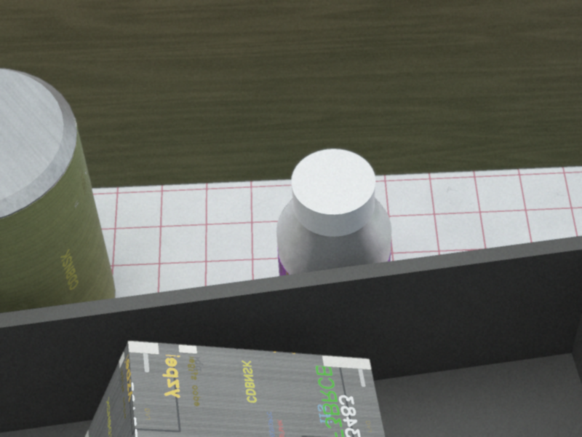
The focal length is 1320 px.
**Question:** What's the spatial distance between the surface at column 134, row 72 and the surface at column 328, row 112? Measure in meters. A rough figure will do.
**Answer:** about 0.16m

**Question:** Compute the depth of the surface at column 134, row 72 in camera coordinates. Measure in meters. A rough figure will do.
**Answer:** about 1.03m

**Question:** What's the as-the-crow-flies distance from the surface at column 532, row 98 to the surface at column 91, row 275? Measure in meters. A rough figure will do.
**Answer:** about 0.63m

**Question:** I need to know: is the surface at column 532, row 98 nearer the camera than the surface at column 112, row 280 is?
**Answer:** no

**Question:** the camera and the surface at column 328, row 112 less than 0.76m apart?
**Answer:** no

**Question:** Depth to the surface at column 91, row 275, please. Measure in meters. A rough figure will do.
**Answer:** about 0.51m

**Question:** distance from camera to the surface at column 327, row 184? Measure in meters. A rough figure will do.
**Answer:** about 0.47m

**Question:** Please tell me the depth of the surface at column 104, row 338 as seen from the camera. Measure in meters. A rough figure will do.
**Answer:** about 0.47m

